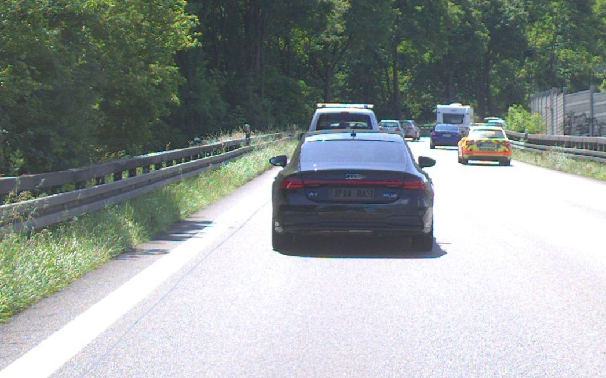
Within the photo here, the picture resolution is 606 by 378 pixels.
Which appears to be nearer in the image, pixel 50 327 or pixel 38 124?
pixel 50 327

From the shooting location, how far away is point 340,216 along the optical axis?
71.1 ft

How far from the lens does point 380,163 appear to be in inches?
857

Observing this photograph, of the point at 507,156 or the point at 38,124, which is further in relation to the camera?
the point at 507,156

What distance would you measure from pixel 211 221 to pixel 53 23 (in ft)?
17.4

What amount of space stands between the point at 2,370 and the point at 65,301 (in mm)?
4556

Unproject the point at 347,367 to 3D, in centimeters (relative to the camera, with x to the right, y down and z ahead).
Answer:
(28, 109, 1225)

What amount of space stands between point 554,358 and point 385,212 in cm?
883

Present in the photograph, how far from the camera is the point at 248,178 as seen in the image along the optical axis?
41556mm

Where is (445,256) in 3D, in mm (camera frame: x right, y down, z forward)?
(1610, 755, 22336)

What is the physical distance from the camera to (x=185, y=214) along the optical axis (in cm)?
2789

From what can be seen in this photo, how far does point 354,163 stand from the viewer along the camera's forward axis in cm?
2169

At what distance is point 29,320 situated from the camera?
588 inches

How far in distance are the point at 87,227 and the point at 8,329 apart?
7.78 meters

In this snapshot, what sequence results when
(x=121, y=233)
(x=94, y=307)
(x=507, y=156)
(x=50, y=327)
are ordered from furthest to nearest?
(x=507, y=156) > (x=121, y=233) > (x=94, y=307) > (x=50, y=327)

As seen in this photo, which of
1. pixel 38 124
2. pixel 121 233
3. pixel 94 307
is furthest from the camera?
pixel 38 124

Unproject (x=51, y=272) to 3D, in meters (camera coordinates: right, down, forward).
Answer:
(-2.12, 0.71, 16.91)

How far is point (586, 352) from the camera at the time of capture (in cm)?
1315

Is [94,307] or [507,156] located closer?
[94,307]

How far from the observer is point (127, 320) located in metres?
15.0

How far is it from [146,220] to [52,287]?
735cm

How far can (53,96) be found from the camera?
26.2 meters

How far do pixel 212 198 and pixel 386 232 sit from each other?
11.2 metres
